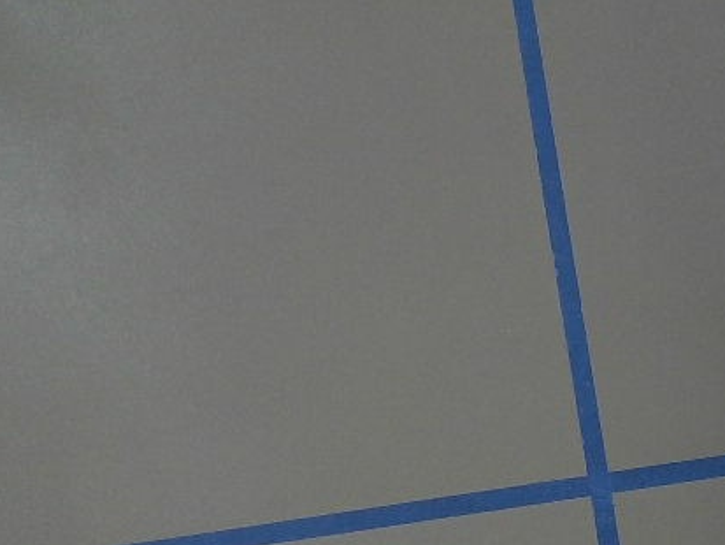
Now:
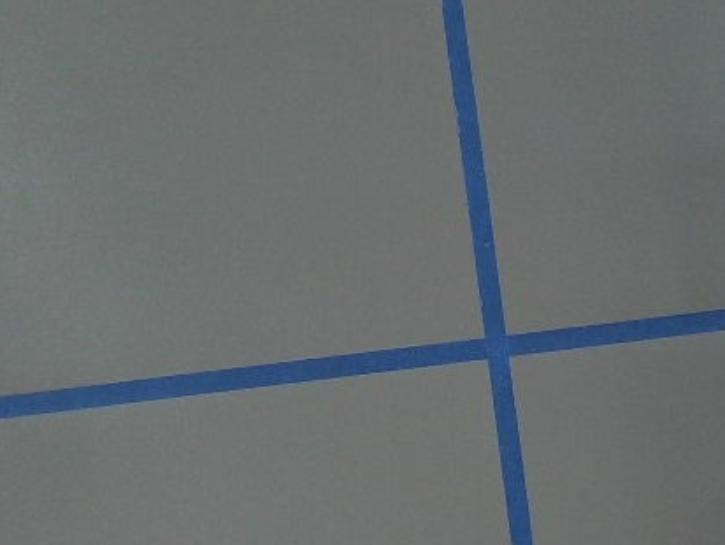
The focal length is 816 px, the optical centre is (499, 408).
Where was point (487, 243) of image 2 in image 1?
[587, 382]
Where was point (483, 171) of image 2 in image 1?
[581, 312]
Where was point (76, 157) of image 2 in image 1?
[204, 318]
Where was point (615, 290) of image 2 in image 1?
[715, 424]
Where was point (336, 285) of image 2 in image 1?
[444, 429]
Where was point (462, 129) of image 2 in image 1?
[560, 272]
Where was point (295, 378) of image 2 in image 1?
[408, 519]
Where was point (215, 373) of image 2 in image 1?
[334, 516]
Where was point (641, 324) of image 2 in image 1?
out of view
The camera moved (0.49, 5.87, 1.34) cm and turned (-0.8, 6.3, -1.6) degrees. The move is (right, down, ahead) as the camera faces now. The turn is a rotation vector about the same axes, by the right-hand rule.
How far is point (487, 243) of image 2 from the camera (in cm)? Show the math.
Match in image 1: (587, 382)
Lens distortion: small
With the camera's turn undone = (587, 382) rotated by (0.8, -6.3, 1.6) degrees = (498, 372)
Disparity in y = 372 − 243 = 129 px
Pixels from centre = 372 − 408 = -36 px
Depth = (focal length × move down − pixels from centre × move ahead) / disparity = (816 × 5.87 − (-36) × 1.34) / 129 = (4789.92 − (-48.24)) / 129 = 4838.16 / 129 = 37.5 cm
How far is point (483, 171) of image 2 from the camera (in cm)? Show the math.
Match in image 1: (581, 312)
Lens distortion: small
With the camera's turn undone = (581, 312) rotated by (0.8, -6.3, 1.6) degrees = (494, 302)
Disparity in y = 302 − 171 = 131 px
Pixels from centre = 302 − 408 = -106 px
Depth = (focal length × move down − pixels from centre × move ahead) / disparity = (816 × 5.87 − (-106) × 1.34) / 131 = (4789.92 − (-142.04)) / 131 = 4931.96 / 131 = 37.6 cm
